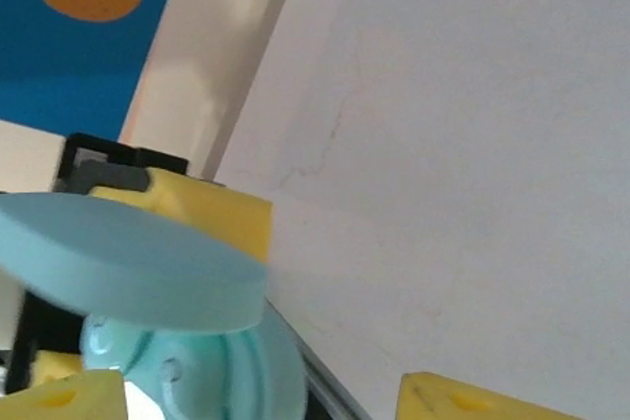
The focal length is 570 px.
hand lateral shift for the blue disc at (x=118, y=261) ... 21 mm to the left
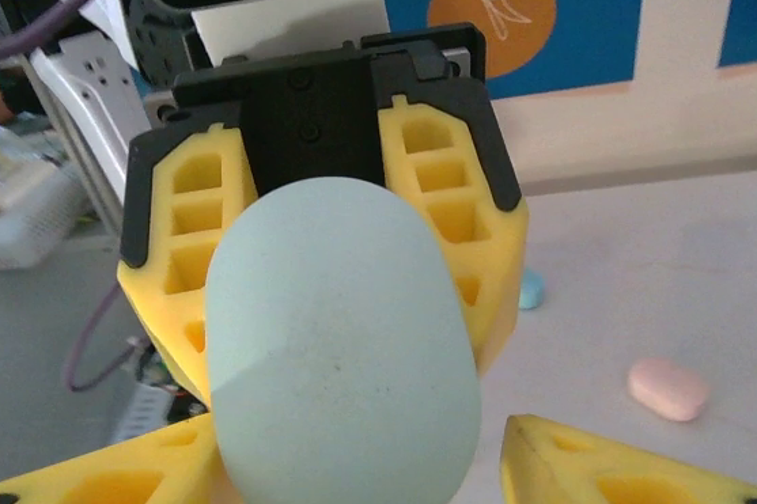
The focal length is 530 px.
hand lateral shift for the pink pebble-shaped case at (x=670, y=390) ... 241 mm to the right
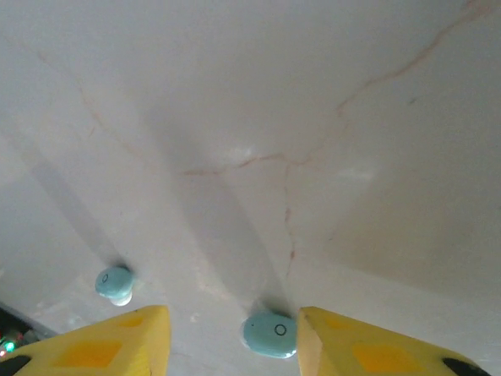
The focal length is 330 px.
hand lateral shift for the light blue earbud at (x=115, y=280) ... 58 mm to the left
